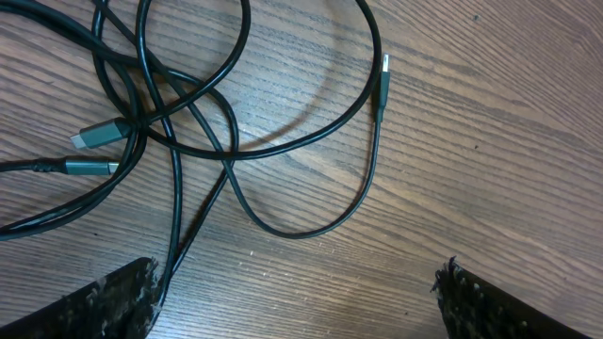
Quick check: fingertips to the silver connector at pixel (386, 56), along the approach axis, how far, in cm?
Approx. 18.1 centimetres

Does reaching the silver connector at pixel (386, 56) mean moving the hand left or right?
Right

